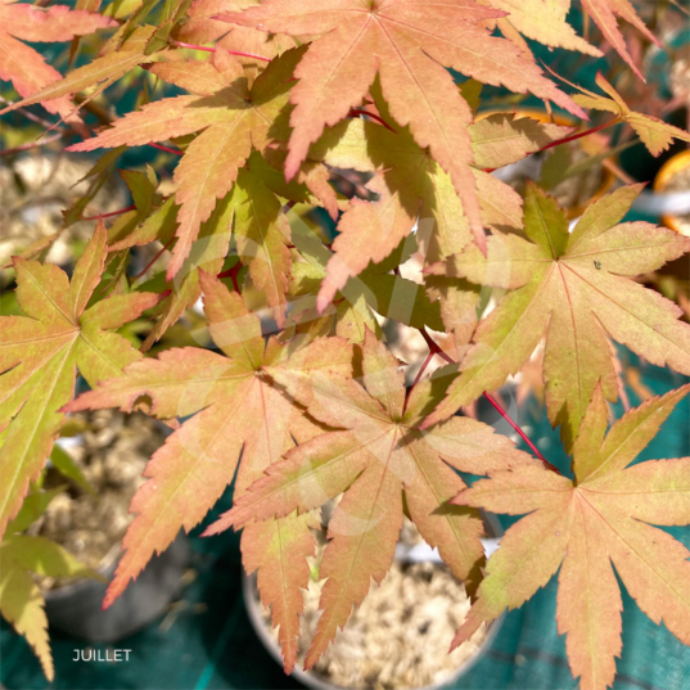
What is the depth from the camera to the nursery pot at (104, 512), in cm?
51.9
